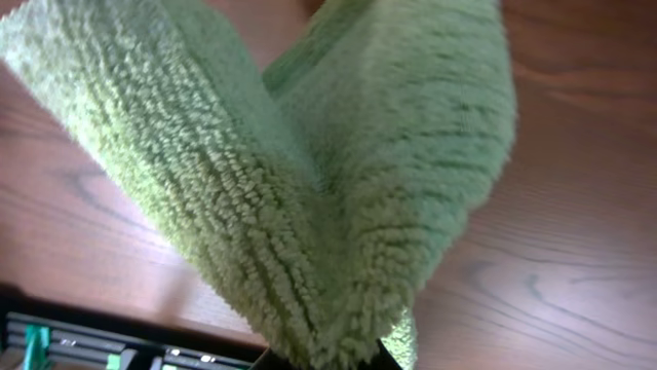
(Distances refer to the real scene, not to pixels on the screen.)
Measured point to point, pixel (590, 280) and pixel (627, 224) are 8 centimetres apart.
The 3D distance between pixel (613, 145) and pixel (21, 313) comes to 67 centimetres.
In camera coordinates, pixel (115, 249) has a depth of 35 centimetres.
Pixel (613, 145) has a depth from the camera of 34 centimetres.
Pixel (113, 267) sits 36 centimetres from the camera.
The camera depth at pixel (596, 207) is 36 centimetres.
Pixel (627, 224) is at a depth of 37 centimetres.
Measured from the camera, pixel (21, 313) is 37 centimetres away.
